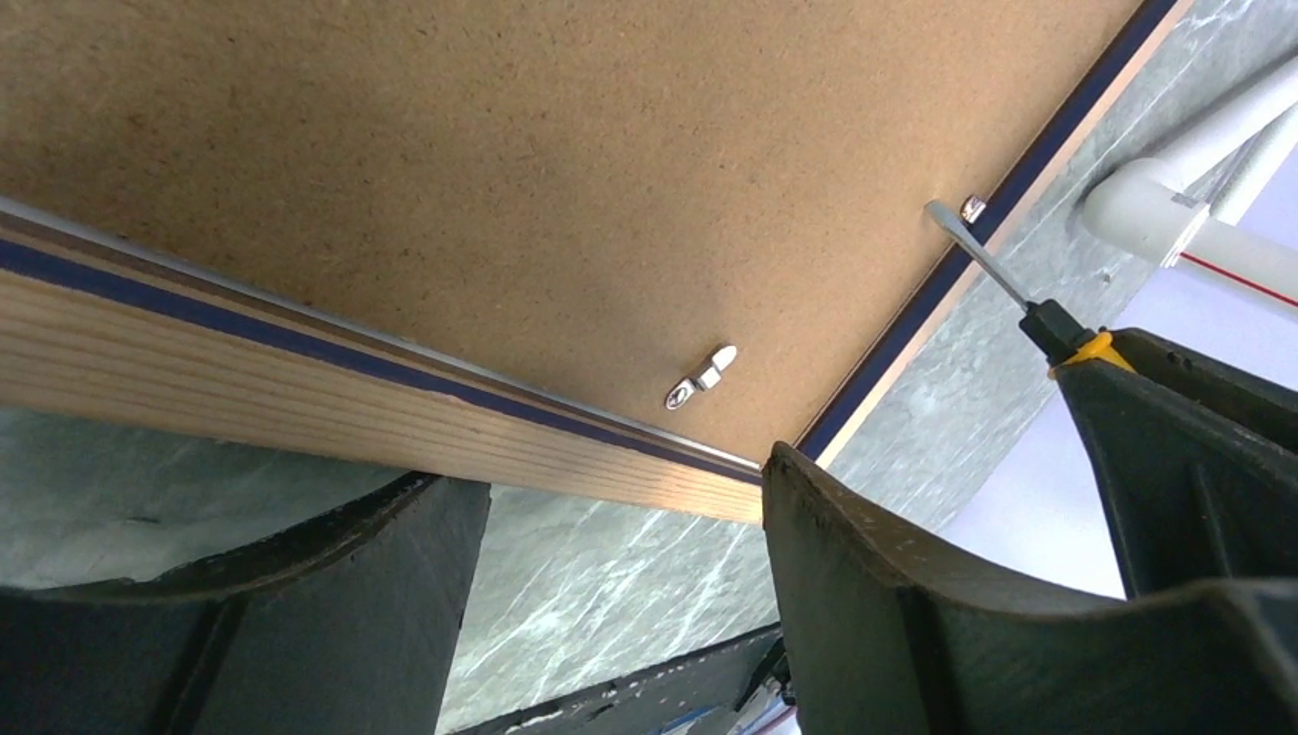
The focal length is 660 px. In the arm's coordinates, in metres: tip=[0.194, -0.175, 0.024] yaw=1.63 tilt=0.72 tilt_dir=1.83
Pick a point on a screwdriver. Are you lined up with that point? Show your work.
Screwdriver: at (1070, 343)
Where the gripper would land if lowered straight down: (602, 432)
Offset right in the picture ≈ 0.121 m
Offset up in the picture ≈ -0.004 m
Picture right, in the arm's axes = (cos(yaw), sin(yaw)) = (cos(1.63), sin(1.63)) = (-0.059, 0.998)
Picture up, in the arm's axes = (-sin(yaw), cos(yaw)) = (-0.998, -0.059)
Move = offset right × picture right + offset up × picture up = 0.121 × (-0.059, 0.998) + (-0.004) × (-0.998, -0.059) = (-0.003, 0.121) m
New position = tip + move = (0.194, -0.175) + (-0.003, 0.121) = (0.191, -0.054) m
Distance to move = √((-0.003)² + 0.121²) = 0.121 m
Lined up (within 0.02 m)? 0.121 ≥ 0.02, so no
